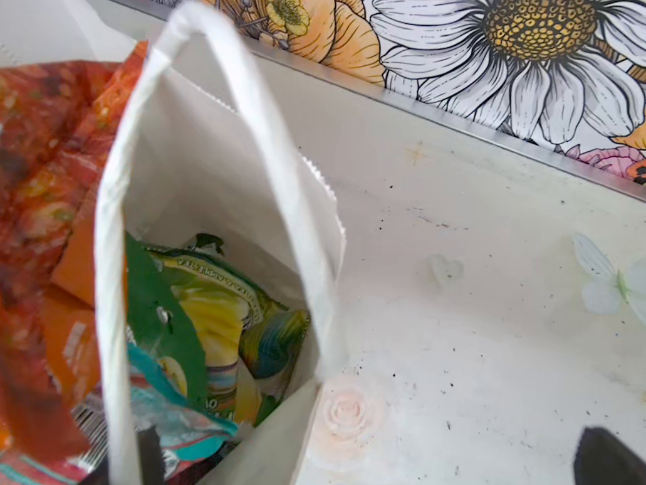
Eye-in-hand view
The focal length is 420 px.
Euclidean distance, fingertips → the green-yellow packet at 229,322?
=> roughly 16.9 centimeters
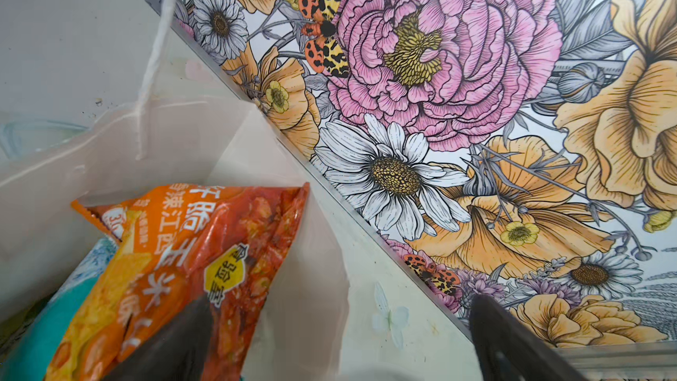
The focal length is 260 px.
Euclidean distance, fingertips → the teal packet at 49,321?
=> roughly 15.4 centimeters
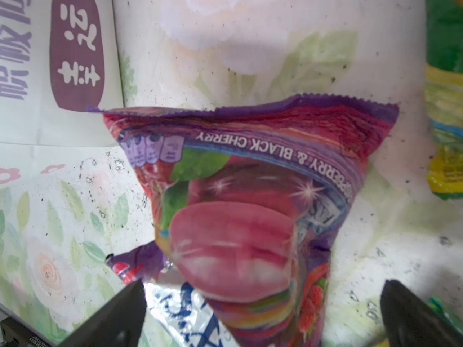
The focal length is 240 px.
Euclidean distance, fingertips → the purple foil packet at 242,207?
=> roughly 3.6 centimeters
